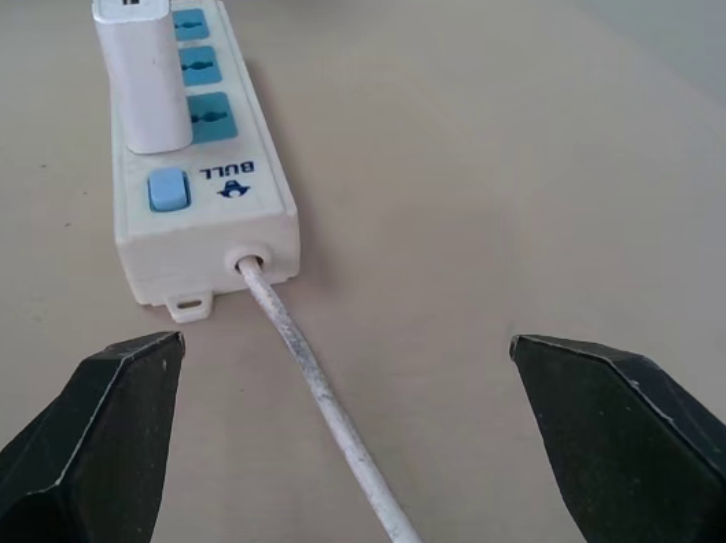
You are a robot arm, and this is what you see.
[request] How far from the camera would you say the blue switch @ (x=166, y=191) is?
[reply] approximately 17 centimeters
